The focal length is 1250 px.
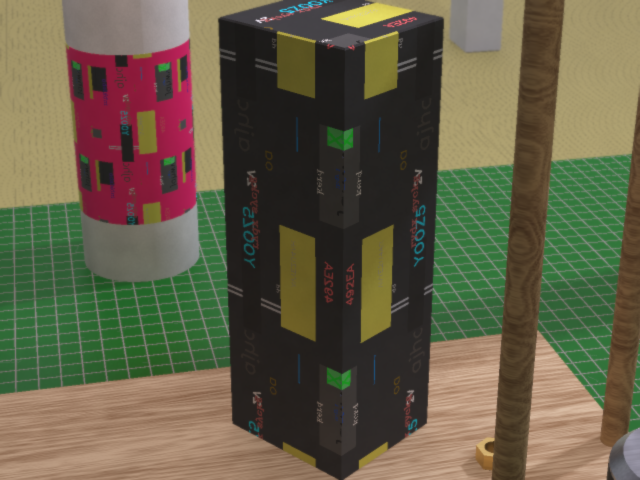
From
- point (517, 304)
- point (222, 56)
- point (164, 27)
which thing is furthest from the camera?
point (164, 27)

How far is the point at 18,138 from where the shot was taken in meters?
2.92

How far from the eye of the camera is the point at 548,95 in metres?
0.44

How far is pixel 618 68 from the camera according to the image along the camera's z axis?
3.41 m

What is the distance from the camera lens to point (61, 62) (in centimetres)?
346.3

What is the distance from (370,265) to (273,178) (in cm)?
5.9

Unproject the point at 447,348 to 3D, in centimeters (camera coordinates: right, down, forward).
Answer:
(7.3, 6.2, 72.1)

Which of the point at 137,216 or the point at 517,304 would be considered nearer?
the point at 517,304

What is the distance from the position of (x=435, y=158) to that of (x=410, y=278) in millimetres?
59

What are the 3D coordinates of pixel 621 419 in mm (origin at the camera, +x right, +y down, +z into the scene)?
(150, 89, 623)

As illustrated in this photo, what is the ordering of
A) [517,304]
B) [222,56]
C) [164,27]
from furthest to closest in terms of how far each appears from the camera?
[164,27], [222,56], [517,304]

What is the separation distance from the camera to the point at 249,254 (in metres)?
0.60

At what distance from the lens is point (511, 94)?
10.526 ft

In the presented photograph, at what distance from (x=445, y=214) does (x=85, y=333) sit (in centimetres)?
28.8

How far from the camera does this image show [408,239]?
0.59 metres

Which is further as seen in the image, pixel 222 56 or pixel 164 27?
pixel 164 27

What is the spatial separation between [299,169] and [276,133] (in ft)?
0.06

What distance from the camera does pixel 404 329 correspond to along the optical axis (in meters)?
0.61

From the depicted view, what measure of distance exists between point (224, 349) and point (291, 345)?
13.5cm

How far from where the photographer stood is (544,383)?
686mm

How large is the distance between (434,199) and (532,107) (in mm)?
160

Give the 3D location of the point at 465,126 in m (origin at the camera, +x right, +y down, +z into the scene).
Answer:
(0.347, -0.271, 2.989)

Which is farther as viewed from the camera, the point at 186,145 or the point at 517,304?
the point at 186,145
